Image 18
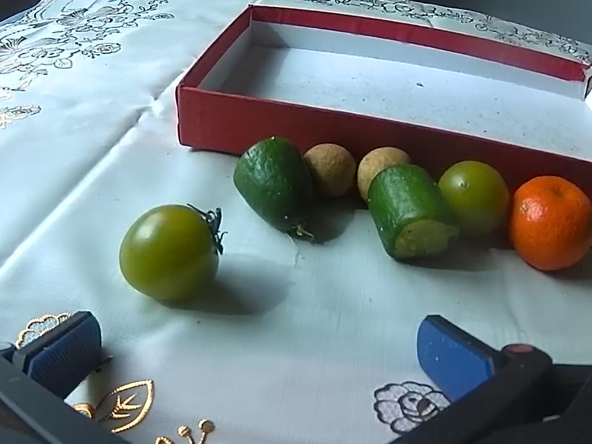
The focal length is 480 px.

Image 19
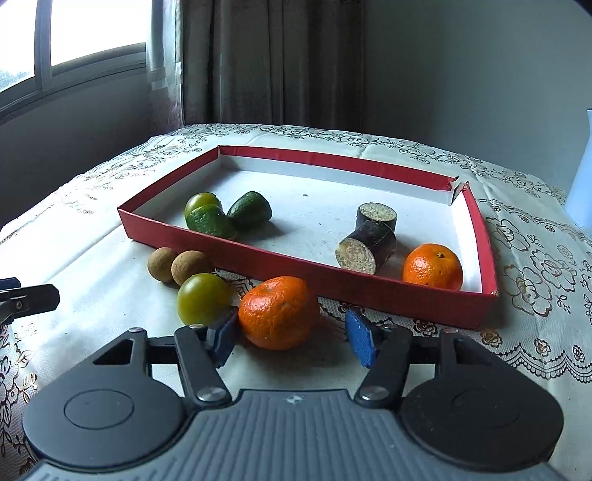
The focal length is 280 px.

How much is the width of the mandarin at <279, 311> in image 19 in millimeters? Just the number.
37
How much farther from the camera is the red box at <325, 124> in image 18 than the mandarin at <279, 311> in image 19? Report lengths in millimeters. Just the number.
103
